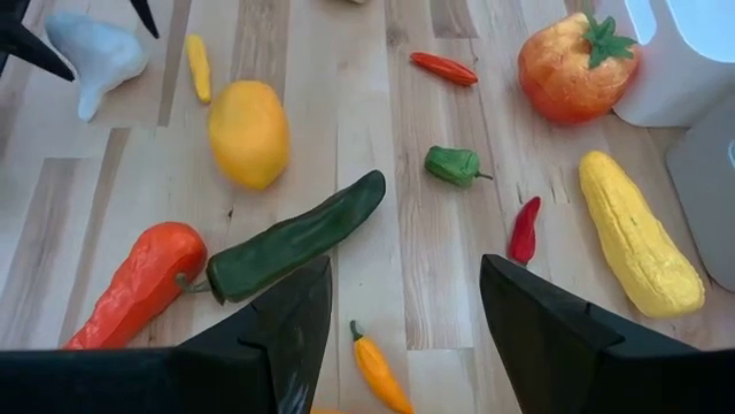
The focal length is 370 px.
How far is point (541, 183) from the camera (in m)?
0.286
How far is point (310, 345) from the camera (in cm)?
8.2
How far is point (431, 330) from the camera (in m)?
0.244
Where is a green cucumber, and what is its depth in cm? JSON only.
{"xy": [296, 238], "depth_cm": 23.2}
